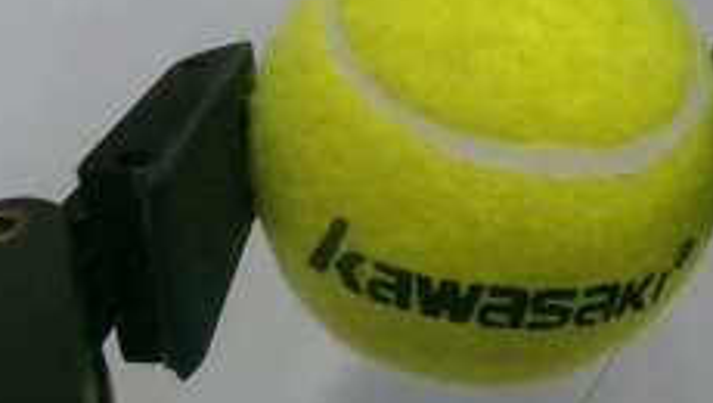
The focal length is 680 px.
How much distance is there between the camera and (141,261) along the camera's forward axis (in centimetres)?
8.2

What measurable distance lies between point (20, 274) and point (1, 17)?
211mm

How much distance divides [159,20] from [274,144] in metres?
0.17

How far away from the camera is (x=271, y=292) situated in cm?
21.1

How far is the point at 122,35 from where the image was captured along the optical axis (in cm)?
24.5

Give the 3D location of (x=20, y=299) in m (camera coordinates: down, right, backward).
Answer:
(0.009, -0.032, -0.069)

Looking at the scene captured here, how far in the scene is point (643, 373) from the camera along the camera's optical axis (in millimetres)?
202

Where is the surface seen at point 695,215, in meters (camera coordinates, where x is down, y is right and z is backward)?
(0.002, 0.045, -0.085)

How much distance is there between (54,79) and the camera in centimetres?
23.9

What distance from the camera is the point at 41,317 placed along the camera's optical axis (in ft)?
0.22

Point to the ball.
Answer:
(485,141)

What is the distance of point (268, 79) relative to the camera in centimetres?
10.0

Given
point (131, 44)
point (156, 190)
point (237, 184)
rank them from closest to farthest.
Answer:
point (156, 190) → point (237, 184) → point (131, 44)

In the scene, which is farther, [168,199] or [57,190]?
[57,190]

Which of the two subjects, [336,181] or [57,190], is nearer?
[336,181]

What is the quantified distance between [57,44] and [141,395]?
0.410 ft

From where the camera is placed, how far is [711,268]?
21.4 cm

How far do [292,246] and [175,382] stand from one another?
0.12 metres
